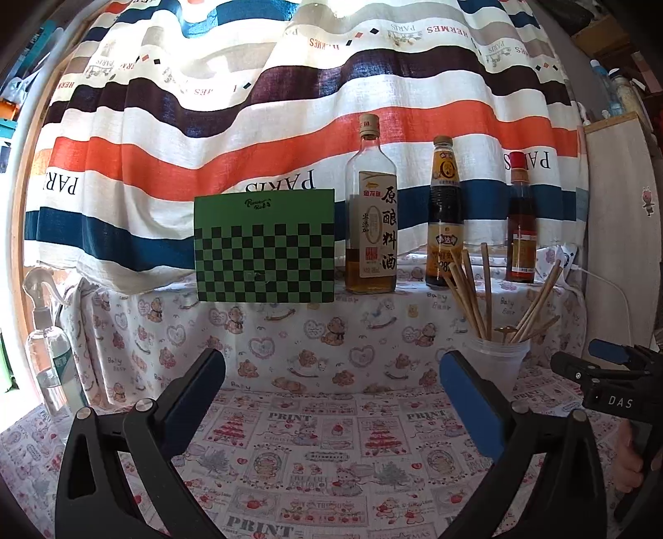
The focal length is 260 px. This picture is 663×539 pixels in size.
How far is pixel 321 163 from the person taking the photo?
372 mm

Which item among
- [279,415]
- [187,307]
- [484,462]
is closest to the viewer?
[484,462]

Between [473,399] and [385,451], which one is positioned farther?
[385,451]

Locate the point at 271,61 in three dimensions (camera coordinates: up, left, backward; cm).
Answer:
(33.0, 9.0, -27.8)

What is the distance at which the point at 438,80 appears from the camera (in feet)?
1.034

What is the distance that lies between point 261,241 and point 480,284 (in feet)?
1.161

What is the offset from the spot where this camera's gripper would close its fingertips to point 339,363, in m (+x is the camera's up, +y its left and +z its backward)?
(-0.081, -0.012, -0.196)

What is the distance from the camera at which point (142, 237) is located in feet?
0.999

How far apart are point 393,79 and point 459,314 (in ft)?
1.279

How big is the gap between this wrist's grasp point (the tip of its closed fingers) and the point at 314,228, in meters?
0.177

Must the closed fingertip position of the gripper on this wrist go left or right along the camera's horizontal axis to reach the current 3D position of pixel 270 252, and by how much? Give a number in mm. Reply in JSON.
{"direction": "left", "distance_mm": 68}

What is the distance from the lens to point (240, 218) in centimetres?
27.6

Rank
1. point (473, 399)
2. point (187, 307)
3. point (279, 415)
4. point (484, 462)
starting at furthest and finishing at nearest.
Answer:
point (187, 307), point (279, 415), point (484, 462), point (473, 399)

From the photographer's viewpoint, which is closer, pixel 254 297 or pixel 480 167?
pixel 254 297

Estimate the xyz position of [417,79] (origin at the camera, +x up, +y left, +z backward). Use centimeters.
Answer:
(35.1, -15.4, -33.2)

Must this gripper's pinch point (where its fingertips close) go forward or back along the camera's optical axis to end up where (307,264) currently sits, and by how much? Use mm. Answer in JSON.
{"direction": "forward", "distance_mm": 159}

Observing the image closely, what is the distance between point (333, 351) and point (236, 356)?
13.3cm

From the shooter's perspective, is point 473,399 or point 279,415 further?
point 279,415

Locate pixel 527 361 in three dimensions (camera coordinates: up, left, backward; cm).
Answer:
(-15.8, -36.9, -35.0)

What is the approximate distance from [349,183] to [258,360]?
26.7 cm

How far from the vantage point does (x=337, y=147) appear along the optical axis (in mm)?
362

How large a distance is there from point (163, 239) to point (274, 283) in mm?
197

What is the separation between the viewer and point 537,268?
1.394 feet

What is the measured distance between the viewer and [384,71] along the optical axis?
31.6 cm

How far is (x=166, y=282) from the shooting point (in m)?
0.352

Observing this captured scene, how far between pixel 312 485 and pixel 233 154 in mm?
417

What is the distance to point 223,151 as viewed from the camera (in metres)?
0.319
